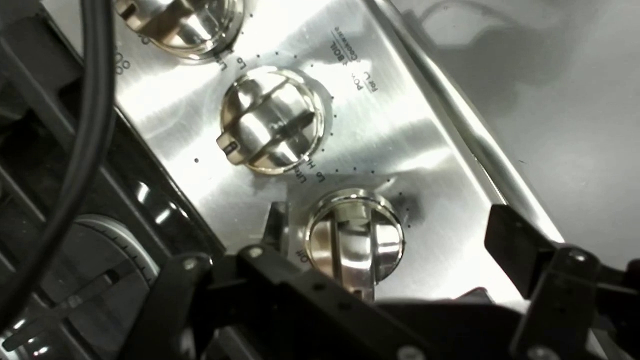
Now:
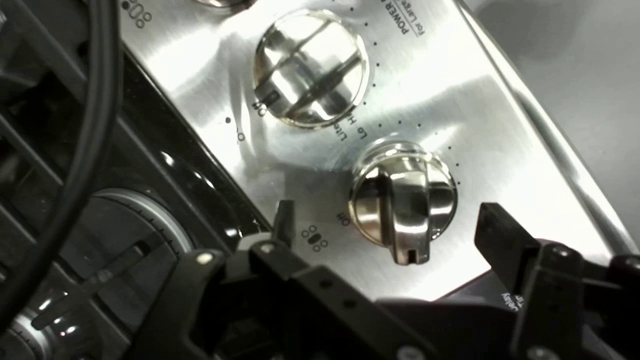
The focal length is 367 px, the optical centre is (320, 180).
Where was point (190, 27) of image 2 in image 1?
[164, 76]
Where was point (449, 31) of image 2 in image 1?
[399, 89]
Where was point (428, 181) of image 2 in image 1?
[377, 225]
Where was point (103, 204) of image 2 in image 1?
[79, 230]
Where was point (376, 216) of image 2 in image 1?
[328, 254]
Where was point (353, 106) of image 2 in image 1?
[311, 152]
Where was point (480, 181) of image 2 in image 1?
[428, 225]
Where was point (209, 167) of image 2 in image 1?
[180, 201]
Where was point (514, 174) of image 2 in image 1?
[459, 219]
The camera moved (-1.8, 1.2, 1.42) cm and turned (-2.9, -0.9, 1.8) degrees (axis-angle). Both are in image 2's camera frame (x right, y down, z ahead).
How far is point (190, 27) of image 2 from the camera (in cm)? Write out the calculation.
In image 1: (164, 76)
Lens distortion: small
Corrected for the turn = (164, 76) rotated by (2.9, 0.9, -1.8) degrees = (165, 61)
Parallax in y = 61 - 27 = 34 px
Pixels from centre = 61 - 180 = -119 px
Depth = (focal length * move down - pixels from centre * move ahead) / parallax = (367 * 1.2 - (-119) * 1.42) / 34 = (440.4 - (-168.98)) / 34 = 609.38 / 34 = 17.9 cm
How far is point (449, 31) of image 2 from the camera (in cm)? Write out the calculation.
In image 1: (399, 89)
Lens distortion: small
Corrected for the turn = (399, 89) rotated by (2.9, 0.9, -1.8) degrees = (403, 66)
Parallax in x = 403 - 449 = -46 px
Pixels from centre = 403 - 320 = 83 px
Depth = (focal length * move right - pixels from centre * move ahead) / parallax = (367 * (-1.8) - 83 * 1.42) / (-46) = (-660.6 - 117.86) / (-46) = -778.46 / (-46) = 16.9 cm
